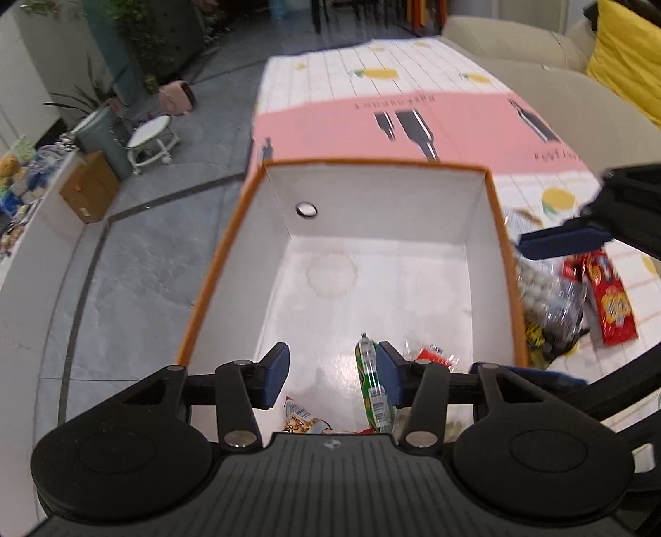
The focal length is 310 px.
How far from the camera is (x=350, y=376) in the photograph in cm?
27.0

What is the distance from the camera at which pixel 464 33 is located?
2.451ft

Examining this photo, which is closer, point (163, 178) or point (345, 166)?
point (345, 166)

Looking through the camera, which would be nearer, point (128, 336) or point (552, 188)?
point (552, 188)

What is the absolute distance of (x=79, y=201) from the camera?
104.5 centimetres

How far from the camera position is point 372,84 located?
58.9 cm

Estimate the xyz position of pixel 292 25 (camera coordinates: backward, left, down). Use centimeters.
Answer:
(-282.4, 48.7, -304.3)

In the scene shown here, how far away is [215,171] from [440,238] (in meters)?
1.097

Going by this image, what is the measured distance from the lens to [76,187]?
0.986 metres

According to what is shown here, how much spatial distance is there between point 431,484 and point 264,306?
277 mm

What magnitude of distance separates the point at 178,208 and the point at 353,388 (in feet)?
3.532

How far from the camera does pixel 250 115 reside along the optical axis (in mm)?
1404

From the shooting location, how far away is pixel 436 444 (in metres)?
0.055

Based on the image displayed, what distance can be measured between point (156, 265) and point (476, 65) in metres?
1.167

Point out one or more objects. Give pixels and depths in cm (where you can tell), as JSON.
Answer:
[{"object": "green sausage", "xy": [372, 388]}, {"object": "orange-rimmed box", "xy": [215, 272], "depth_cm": 21.3}]

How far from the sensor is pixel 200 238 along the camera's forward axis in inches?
37.75

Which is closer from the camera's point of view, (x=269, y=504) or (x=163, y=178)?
(x=269, y=504)

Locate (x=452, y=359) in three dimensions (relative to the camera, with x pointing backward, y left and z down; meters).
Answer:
(-0.263, -0.112, 0.077)
